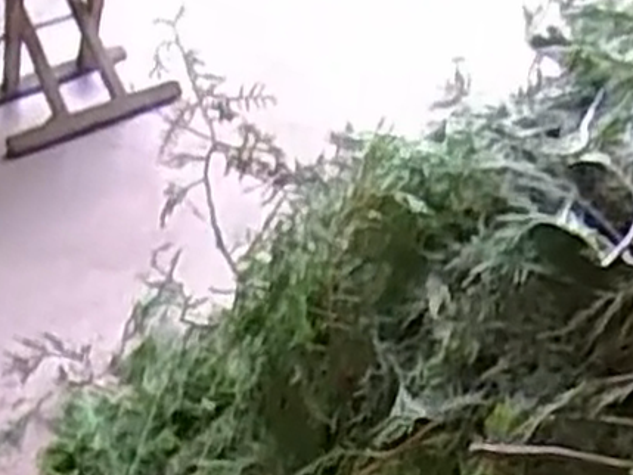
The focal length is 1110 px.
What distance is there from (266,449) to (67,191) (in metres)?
0.750

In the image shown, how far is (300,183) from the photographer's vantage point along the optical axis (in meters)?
1.006

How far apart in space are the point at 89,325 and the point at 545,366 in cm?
68.5

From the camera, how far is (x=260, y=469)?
830mm

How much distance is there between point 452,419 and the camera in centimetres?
69.5

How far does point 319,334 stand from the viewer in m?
0.812

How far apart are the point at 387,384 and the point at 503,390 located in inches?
3.95

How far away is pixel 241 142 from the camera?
96.6cm

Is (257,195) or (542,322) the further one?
(257,195)

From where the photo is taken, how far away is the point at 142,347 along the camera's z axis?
109.8cm

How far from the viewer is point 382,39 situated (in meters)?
1.852

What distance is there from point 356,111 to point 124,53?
0.379 metres

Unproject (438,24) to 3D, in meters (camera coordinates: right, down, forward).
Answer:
(0.189, -0.329, 1.729)

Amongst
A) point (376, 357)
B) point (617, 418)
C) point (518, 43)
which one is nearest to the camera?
point (617, 418)

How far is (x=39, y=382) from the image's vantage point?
112.5 cm

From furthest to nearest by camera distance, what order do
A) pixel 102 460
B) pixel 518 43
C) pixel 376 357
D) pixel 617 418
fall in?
pixel 518 43, pixel 102 460, pixel 376 357, pixel 617 418

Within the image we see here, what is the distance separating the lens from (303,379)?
784 mm

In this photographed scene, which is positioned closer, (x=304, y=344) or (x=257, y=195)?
(x=304, y=344)

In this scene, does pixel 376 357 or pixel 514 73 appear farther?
pixel 514 73

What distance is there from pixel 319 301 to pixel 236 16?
1.109 metres

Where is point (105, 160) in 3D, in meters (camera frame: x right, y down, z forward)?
(-0.283, -0.103, 1.495)

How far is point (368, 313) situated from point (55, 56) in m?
1.096

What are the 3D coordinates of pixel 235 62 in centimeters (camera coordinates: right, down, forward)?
(-13.4, -28.9, 185.5)
